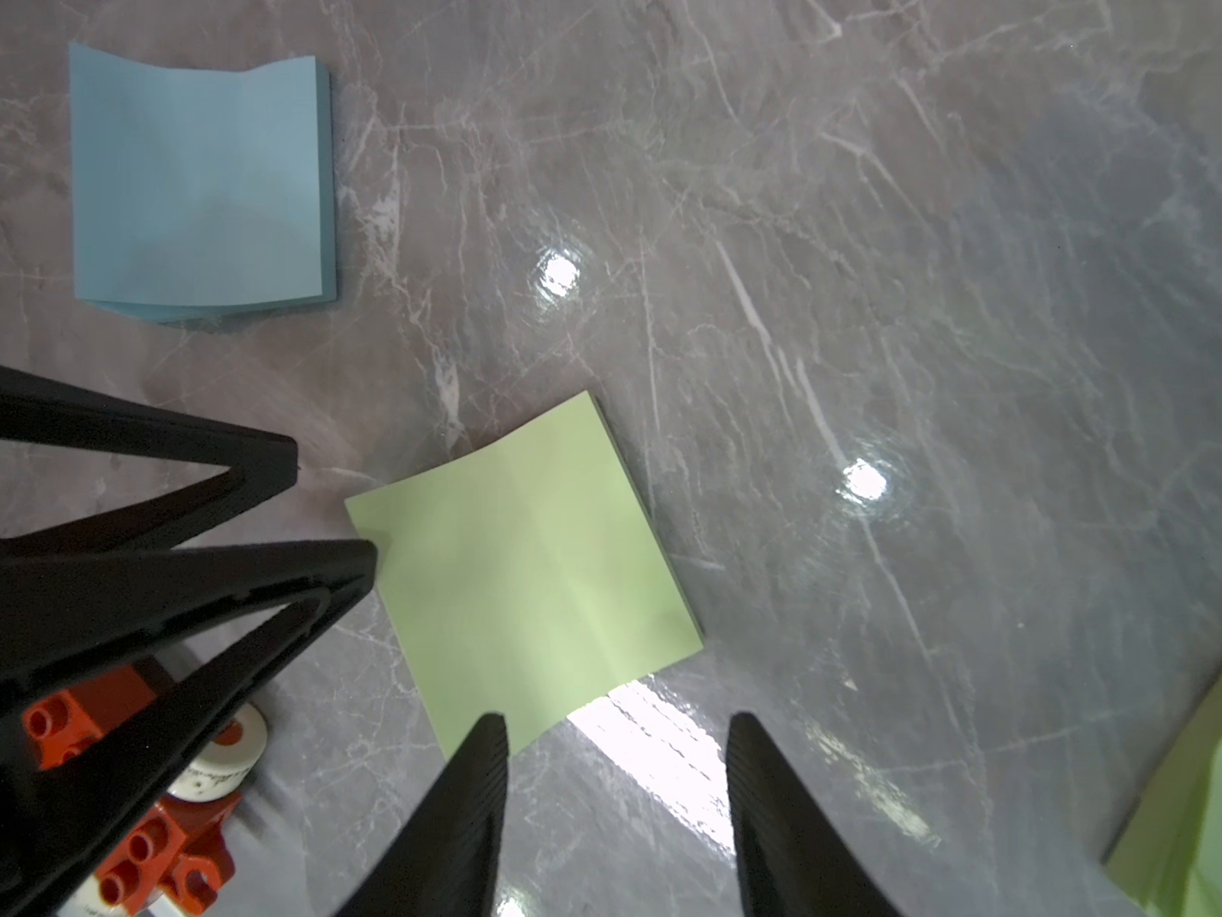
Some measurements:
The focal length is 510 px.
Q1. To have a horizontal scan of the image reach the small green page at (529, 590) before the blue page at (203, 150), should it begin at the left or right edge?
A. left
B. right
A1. B

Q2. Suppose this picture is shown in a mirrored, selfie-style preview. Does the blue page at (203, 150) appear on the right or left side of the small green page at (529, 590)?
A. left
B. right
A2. B

